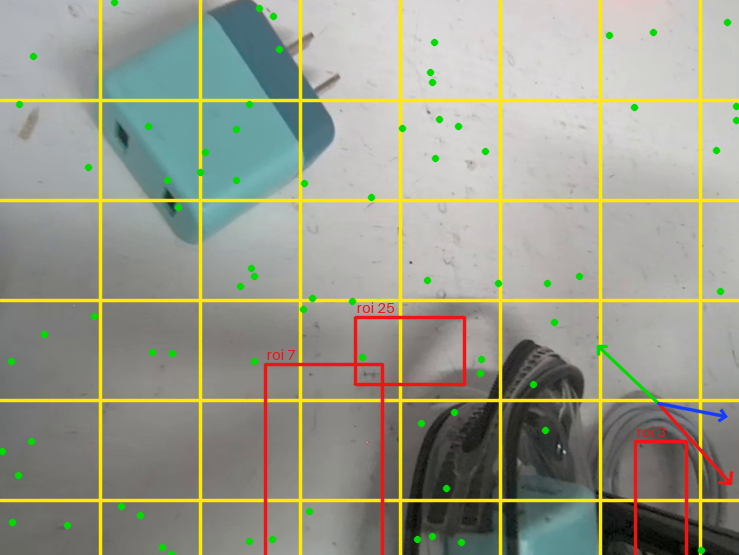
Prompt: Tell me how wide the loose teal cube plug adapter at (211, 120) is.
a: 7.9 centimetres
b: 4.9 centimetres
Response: b

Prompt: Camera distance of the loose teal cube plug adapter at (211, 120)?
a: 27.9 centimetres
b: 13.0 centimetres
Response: b

